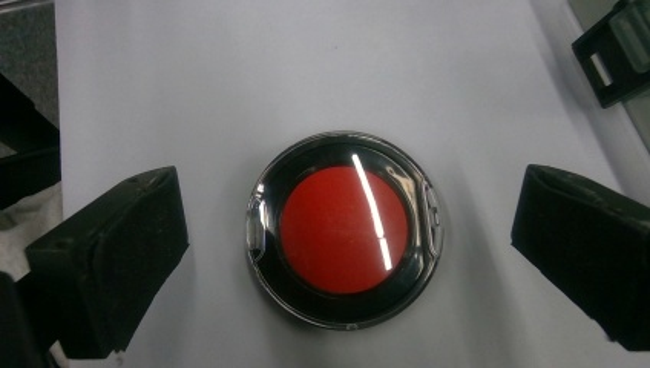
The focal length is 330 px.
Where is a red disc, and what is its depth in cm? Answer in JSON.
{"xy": [344, 223], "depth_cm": 10.3}
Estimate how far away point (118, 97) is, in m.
0.126
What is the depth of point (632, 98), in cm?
11.1
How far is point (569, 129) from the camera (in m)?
0.119
